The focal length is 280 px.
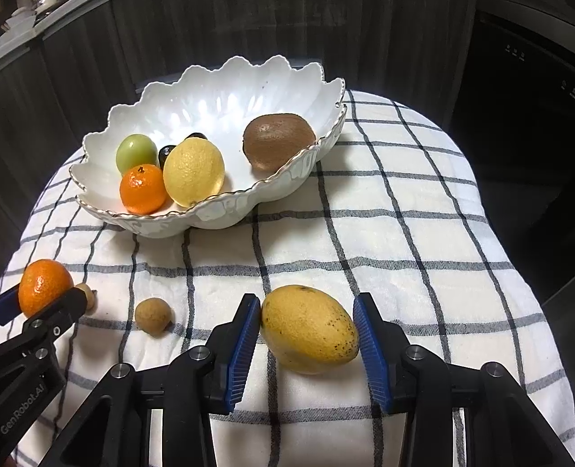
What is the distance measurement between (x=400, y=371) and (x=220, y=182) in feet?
0.651

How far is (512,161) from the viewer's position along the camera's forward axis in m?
0.491

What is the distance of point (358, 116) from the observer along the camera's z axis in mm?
327

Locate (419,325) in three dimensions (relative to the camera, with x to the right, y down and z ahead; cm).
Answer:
(8.6, 6.2, 16.2)

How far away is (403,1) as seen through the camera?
0.464 metres

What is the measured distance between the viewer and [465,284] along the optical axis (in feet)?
0.574

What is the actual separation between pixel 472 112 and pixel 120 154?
0.776 m

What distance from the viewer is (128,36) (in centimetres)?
55.6

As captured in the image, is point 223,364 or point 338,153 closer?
point 223,364

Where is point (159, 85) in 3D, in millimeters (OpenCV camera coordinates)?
(-179, -200, 311)

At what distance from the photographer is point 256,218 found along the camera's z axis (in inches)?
9.21

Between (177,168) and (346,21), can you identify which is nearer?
(177,168)

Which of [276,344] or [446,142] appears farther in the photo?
[446,142]

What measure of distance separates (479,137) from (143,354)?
0.788 m

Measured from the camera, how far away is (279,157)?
0.226 metres

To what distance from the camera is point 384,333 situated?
81 millimetres

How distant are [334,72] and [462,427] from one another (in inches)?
30.99

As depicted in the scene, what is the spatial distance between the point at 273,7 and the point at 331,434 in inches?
31.10

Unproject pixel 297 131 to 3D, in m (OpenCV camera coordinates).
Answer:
(0.008, -0.086, 0.223)

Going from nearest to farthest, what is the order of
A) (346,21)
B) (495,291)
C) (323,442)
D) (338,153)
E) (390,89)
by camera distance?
(323,442)
(495,291)
(338,153)
(346,21)
(390,89)

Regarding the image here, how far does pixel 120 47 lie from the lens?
581 millimetres

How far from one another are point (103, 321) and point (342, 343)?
0.630 ft

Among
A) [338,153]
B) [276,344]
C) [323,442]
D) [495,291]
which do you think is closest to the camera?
[276,344]
